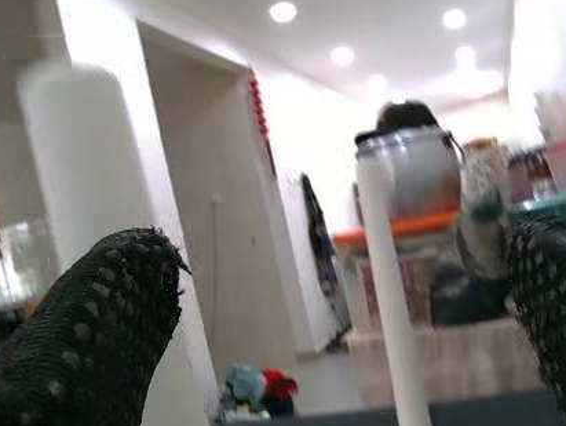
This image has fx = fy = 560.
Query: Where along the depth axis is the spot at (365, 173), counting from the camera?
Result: 22.1 in
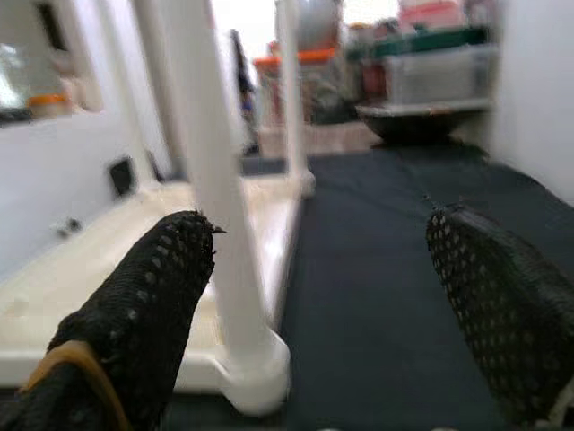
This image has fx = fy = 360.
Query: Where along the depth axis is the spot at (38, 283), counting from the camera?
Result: 18.1 in
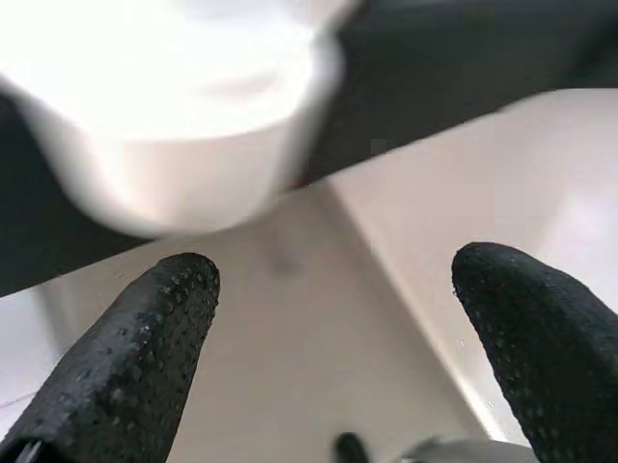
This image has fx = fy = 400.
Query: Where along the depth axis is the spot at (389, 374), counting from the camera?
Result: 31.5 in
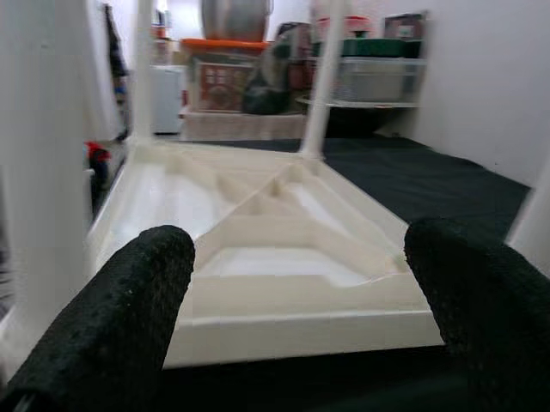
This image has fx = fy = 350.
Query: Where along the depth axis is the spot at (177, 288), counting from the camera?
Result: 3.5 in
